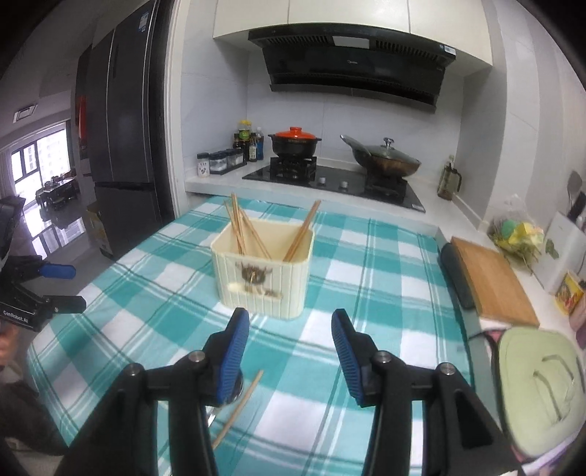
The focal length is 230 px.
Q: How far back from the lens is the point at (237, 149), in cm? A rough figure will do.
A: 105
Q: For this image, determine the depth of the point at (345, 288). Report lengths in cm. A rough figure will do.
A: 46
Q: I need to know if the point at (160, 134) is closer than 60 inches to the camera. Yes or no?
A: Yes.
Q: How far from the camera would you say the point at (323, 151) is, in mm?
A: 1179
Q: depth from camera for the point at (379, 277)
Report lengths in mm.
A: 491
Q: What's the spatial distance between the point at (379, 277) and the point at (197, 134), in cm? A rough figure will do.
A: 94
